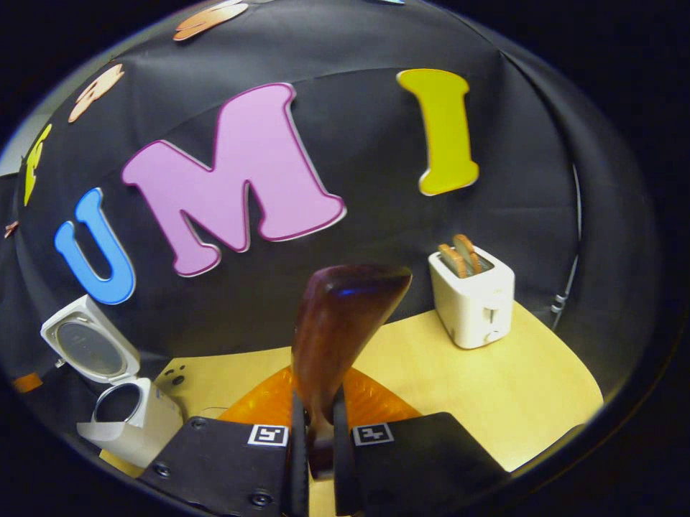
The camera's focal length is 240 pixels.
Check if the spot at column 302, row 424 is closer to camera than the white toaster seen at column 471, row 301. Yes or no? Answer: Yes
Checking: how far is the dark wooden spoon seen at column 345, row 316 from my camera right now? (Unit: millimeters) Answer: ~67 mm
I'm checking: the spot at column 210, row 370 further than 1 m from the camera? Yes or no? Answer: No
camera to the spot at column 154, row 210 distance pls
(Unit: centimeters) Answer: ~31.3 cm
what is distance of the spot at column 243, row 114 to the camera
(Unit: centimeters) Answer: ~27.8 cm
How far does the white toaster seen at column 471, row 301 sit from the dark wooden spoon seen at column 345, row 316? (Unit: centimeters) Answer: ~35.9 cm
